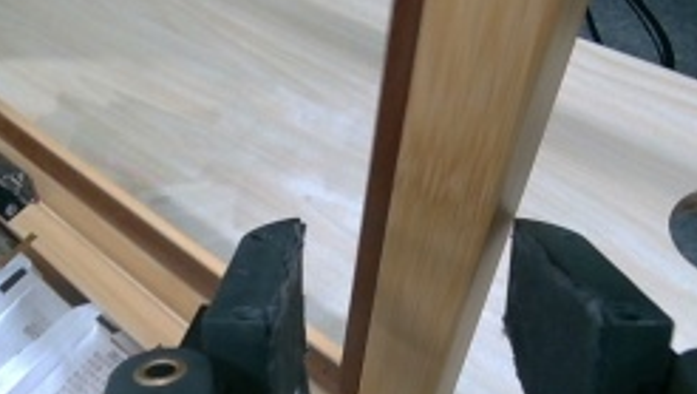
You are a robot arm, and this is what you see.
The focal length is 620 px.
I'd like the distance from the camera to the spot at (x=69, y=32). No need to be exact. 41 centimetres
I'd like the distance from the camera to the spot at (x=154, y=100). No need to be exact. 36 centimetres
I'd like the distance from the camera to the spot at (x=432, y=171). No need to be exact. 9 centimetres
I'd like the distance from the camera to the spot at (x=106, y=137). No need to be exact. 34 centimetres
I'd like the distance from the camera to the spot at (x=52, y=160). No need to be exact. 21 centimetres
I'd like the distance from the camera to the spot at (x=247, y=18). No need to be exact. 39 centimetres
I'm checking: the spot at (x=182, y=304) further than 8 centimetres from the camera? Yes
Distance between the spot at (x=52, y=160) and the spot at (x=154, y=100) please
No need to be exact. 16 centimetres
